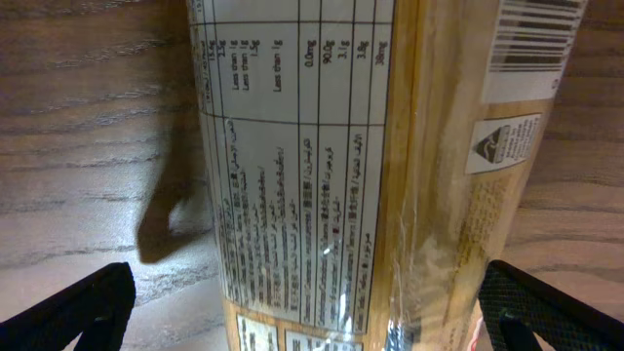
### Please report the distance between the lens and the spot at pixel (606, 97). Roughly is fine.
The distance from the camera to the spot at pixel (606, 97) is 9 cm.

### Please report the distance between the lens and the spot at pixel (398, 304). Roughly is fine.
The distance from the camera to the spot at pixel (398, 304) is 7 cm.

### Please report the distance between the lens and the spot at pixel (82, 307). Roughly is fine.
The distance from the camera to the spot at pixel (82, 307) is 8 cm.

